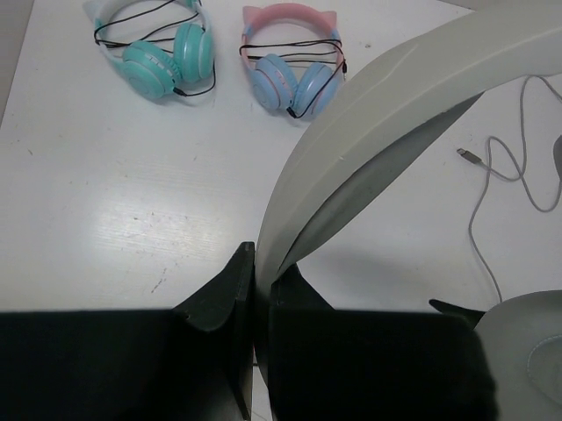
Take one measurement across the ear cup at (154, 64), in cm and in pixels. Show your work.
Actual span ≈ 7.4 cm
Edge pixels: (132, 87), (166, 53)
Apparent span = sqrt((166 - 132)^2 + (87 - 53)^2) = 48 px
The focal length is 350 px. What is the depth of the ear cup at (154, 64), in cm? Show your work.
Depth = focal length * actual span / apparent span = 350 * 7.4 / 48 = 54.0 cm
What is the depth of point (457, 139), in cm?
66.6
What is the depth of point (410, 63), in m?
0.08
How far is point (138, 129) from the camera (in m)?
0.55
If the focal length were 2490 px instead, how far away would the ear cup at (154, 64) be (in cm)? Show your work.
Depth = focal length * actual span / apparent span = 2490 * 7.4 / 48 = 383.9 cm
